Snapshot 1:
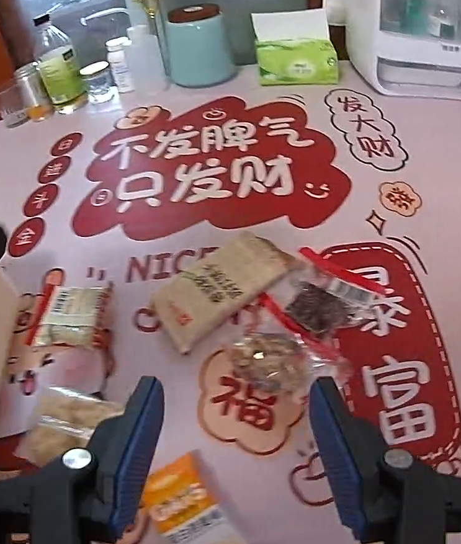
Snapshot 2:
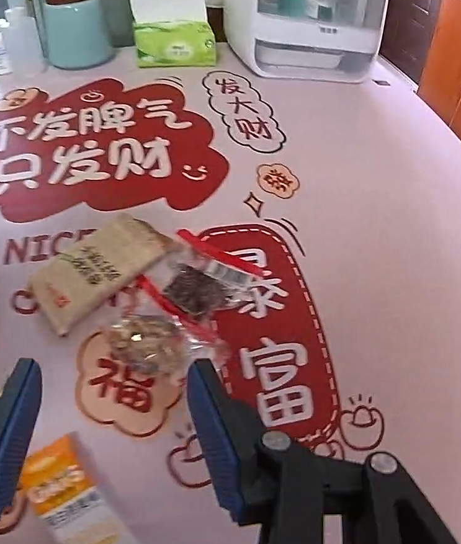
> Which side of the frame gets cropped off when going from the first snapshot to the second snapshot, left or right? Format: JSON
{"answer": "left"}
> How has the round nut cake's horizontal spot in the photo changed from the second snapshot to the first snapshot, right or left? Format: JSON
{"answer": "right"}
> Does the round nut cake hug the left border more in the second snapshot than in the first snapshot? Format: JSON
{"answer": "yes"}
